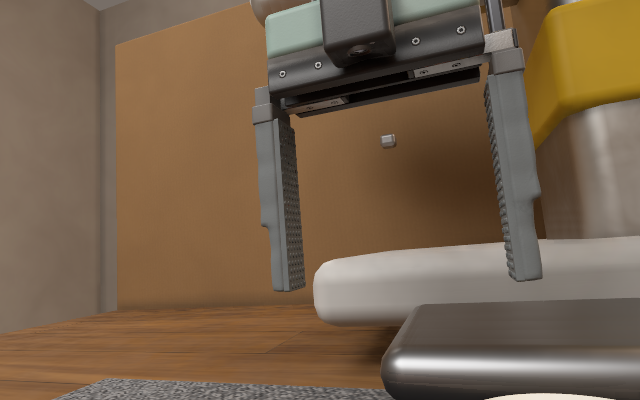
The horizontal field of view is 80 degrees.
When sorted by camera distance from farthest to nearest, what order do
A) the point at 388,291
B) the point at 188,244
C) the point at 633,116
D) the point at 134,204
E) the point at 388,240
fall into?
the point at 134,204
the point at 188,244
the point at 388,240
the point at 633,116
the point at 388,291

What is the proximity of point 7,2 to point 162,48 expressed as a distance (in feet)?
5.080

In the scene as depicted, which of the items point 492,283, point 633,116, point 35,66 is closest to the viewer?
point 492,283

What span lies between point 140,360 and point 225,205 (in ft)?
1.891

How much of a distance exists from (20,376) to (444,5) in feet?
2.003

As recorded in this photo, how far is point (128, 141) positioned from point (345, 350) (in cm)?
102.1

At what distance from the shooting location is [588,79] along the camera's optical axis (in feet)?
1.293

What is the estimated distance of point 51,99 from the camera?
7.184 ft

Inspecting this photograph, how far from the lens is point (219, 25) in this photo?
111.9cm

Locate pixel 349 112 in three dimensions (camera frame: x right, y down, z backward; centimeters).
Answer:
(7.4, -21.9, -95.7)

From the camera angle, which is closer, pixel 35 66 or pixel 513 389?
pixel 513 389

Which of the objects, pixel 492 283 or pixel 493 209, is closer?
pixel 492 283

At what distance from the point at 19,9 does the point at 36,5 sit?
11.8 cm

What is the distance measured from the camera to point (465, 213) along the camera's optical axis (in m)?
0.842

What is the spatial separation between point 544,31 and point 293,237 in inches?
15.60

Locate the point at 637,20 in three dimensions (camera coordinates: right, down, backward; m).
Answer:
(0.319, -0.180, -0.385)

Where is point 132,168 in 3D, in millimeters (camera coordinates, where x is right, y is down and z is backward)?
(-576, -97, -1175)

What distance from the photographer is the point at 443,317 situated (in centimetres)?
22.6

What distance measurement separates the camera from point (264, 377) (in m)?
0.397

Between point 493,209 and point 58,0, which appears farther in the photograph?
point 58,0

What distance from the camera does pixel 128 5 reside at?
8.209 feet

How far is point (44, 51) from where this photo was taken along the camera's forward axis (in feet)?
7.167

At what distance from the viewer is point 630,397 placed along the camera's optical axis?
5.31 inches
